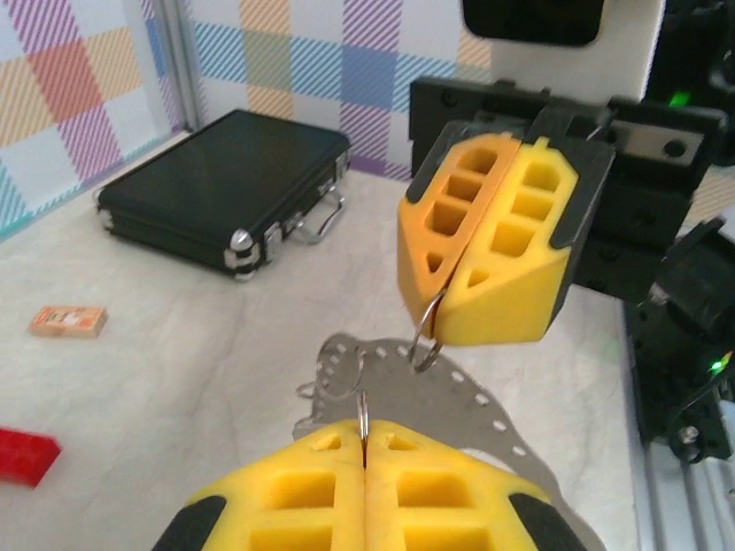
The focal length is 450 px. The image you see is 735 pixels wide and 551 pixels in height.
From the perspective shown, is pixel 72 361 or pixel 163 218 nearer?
pixel 72 361

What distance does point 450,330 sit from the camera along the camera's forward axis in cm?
12.0

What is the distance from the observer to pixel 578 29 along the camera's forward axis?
132mm

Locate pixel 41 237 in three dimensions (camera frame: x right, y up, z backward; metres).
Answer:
(-0.391, 0.049, -0.547)

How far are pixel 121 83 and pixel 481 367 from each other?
67.8 centimetres

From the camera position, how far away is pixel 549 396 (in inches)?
16.42

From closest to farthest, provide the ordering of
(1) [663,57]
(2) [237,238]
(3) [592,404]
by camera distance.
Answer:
1. (1) [663,57]
2. (3) [592,404]
3. (2) [237,238]

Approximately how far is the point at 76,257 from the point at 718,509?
0.667m

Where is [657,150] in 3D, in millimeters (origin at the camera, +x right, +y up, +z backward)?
(97, 41, -146)

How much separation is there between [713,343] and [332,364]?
14.66 inches

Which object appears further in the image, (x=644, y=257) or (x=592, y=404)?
(x=592, y=404)

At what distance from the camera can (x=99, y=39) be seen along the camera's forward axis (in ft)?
2.103

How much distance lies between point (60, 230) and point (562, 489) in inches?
24.33

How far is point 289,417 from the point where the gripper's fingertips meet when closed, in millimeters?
312

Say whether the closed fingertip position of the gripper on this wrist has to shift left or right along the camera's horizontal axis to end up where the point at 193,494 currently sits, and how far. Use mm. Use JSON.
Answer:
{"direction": "left", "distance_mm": 126}

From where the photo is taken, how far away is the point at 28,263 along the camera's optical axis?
1.678 ft

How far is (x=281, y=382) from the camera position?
41.3 cm

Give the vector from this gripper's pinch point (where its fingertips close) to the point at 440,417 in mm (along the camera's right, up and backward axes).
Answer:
(22, -6, -39)

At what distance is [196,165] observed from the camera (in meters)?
0.570

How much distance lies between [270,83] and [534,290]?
29.79 inches

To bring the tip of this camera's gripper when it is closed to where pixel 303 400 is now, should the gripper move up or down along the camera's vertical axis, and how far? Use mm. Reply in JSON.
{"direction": "down", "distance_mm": 74}

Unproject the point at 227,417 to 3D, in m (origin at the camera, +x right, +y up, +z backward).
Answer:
(-0.113, -0.120, -0.383)

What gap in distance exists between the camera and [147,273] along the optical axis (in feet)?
1.674

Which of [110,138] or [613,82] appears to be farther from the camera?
[110,138]

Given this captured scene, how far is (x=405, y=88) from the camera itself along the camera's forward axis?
69.9 cm

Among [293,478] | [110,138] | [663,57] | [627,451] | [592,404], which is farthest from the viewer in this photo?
[110,138]

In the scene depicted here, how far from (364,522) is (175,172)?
57.0cm
